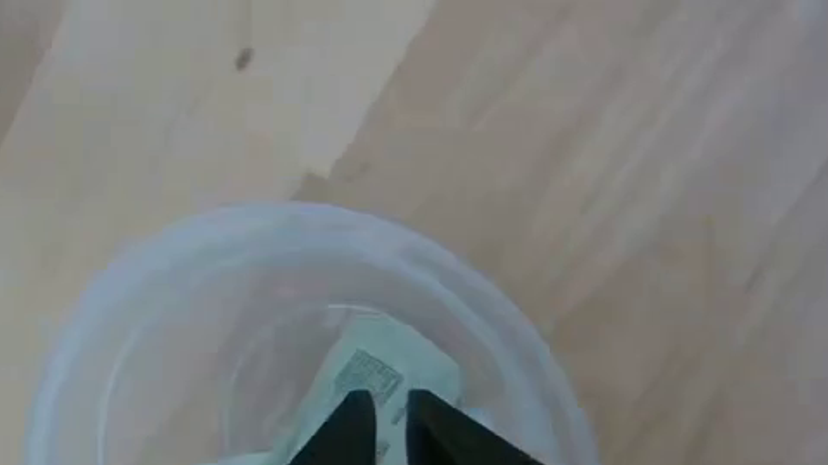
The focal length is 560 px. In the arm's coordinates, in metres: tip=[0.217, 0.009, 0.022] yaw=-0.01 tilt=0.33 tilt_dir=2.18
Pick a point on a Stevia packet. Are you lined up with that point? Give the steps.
Stevia packet: at (370, 367)
Spot straight below the gripper: (397, 377)
Gap right in the image ≈ -0.006 m
Gap up in the image ≈ 0.002 m
Image right, in the arm's axes = (cos(yaw), sin(yaw)) = (cos(-0.01), sin(-0.01)) = (1.000, -0.010)
Image up, in the arm's axes = (-sin(yaw), cos(yaw)) = (0.010, 1.000)
Move = gap right × image right + gap up × image up = -0.006 × (1.000, -0.010) + 0.002 × (0.010, 1.000) = (-0.006, 0.002) m
New position = tip + move = (0.217, 0.009) + (-0.006, 0.002) = (0.211, 0.011) m
Length of the move = √((-0.006)² + 0.002²) = 0.006 m
Lined up (within 0.02 m)? 0.006 < 0.02, so yes
